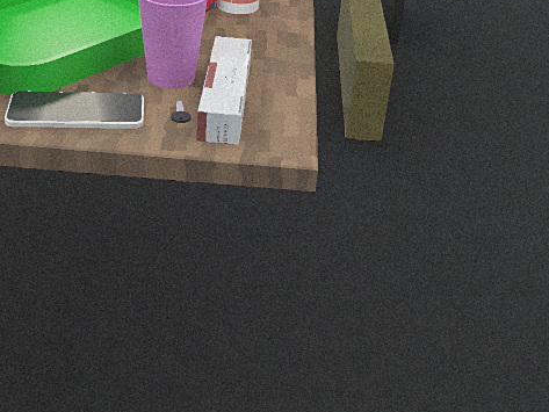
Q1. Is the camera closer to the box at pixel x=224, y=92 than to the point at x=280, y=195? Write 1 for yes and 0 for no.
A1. 1

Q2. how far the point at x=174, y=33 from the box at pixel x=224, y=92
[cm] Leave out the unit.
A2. 9

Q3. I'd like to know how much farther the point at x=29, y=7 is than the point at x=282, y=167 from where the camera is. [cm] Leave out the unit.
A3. 27

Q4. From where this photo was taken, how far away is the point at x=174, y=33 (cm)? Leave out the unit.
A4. 94

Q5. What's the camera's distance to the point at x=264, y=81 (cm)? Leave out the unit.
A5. 102

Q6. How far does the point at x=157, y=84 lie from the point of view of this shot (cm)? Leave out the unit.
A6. 99

